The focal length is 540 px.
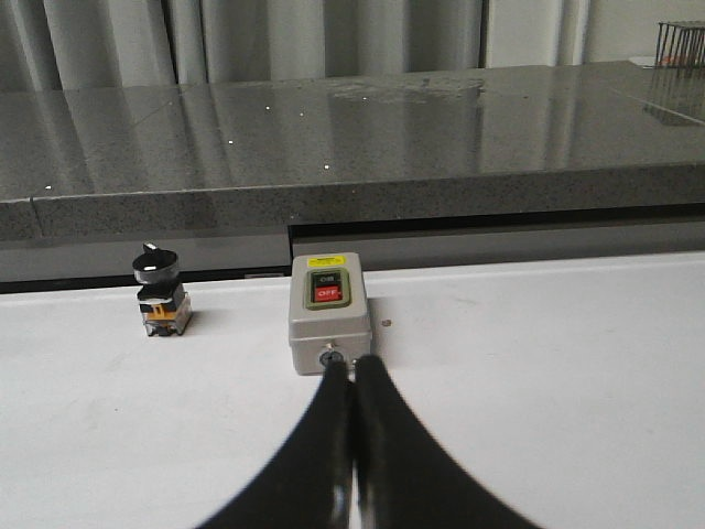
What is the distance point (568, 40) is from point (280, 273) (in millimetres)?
809

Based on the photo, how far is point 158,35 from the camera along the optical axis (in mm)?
998

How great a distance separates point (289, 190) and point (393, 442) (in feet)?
1.381

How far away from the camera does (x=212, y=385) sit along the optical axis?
394mm

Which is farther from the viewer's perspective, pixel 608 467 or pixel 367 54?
pixel 367 54

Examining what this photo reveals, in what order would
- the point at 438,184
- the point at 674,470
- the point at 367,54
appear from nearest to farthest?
the point at 674,470, the point at 438,184, the point at 367,54

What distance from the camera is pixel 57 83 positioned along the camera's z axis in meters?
1.055

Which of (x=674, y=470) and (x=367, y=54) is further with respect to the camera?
(x=367, y=54)

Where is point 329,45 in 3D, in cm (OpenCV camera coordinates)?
(-3.7, -39.7, 105.0)

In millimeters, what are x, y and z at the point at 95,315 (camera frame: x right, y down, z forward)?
(-225, 57, 486)

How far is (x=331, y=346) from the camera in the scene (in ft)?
1.261

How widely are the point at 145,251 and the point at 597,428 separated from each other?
1.145 ft

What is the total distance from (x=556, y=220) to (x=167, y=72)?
80.4cm

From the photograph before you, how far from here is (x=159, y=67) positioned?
101.9 centimetres

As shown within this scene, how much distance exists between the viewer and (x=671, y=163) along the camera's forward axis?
0.491 meters

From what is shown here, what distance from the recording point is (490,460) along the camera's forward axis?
0.322 meters

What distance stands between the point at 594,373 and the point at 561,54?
83.8 cm

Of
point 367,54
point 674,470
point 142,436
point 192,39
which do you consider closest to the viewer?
point 674,470

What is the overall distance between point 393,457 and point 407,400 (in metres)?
0.305

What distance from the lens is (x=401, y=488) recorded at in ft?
0.222

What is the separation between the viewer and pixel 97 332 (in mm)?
462

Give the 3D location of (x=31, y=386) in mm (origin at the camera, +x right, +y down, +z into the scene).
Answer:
(-234, 99, 403)

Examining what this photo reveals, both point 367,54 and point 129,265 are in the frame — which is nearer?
point 129,265
